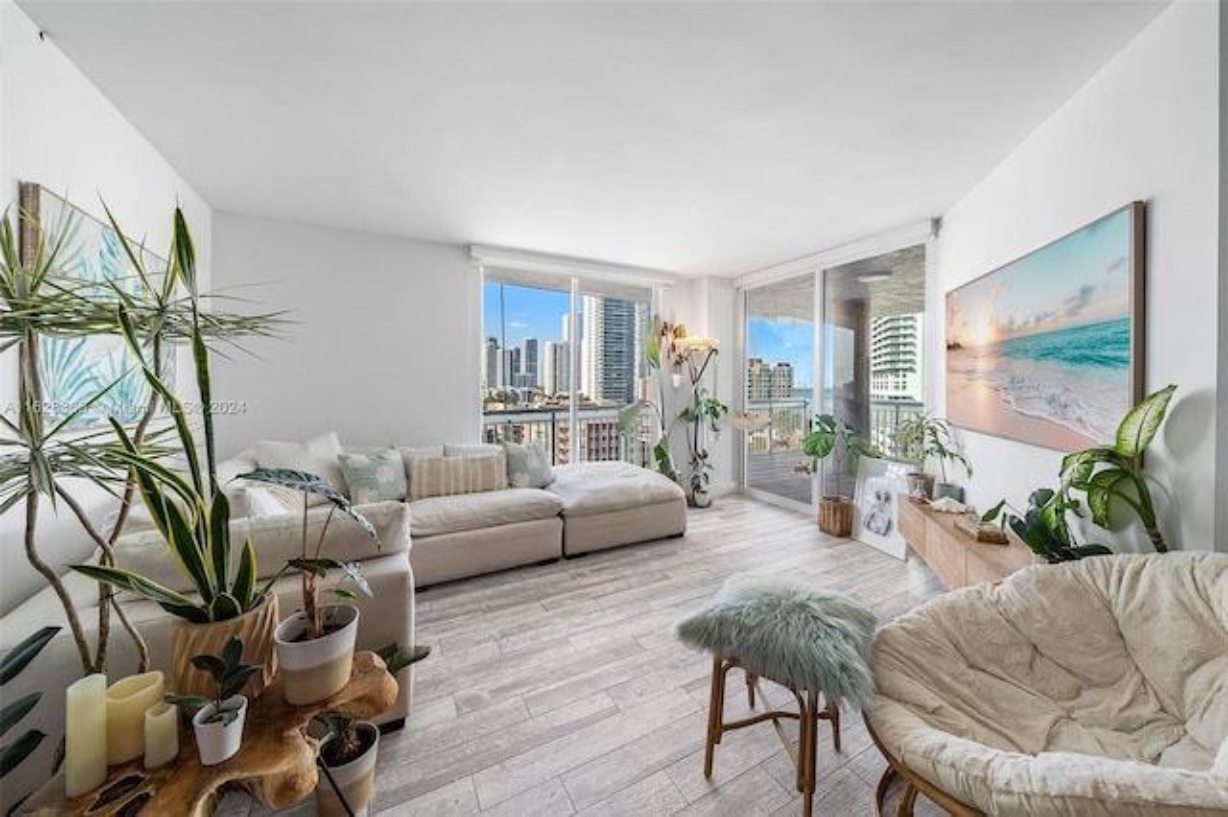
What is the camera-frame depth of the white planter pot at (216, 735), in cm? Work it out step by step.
Edge pixels: (220, 701), (219, 764)
Actual span across the line of sight ≈ 12.4 cm
Span in pixels = sqrt((220 - 219)^2 + (764 - 701)^2) = 63 px
Focal length ≈ 430 px
Depth = focal length * actual span / span in pixels = 430 * 12.4 / 63 = 84.6 cm
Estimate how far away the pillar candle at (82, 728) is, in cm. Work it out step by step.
Edge pixels: (85, 676), (85, 794)
Actual span across the line of sight ≈ 21.7 cm
Span in pixels = 794 - 676 = 118 px
Depth = focal length * actual span / span in pixels = 430 * 21.7 / 118 = 79.1 cm
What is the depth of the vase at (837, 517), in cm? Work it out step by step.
Edge pixels: (835, 496), (835, 537)
Actual span across the line of sight ≈ 34.2 cm
Span in pixels = 537 - 496 = 41 px
Depth = focal length * actual span / span in pixels = 430 * 34.2 / 41 = 358.7 cm
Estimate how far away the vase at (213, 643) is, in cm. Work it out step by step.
Edge pixels: (171, 646), (274, 646)
Actual span across the line of sight ≈ 23.2 cm
Span in pixels = 274 - 171 = 103 px
Depth = focal length * actual span / span in pixels = 430 * 23.2 / 103 = 96.9 cm
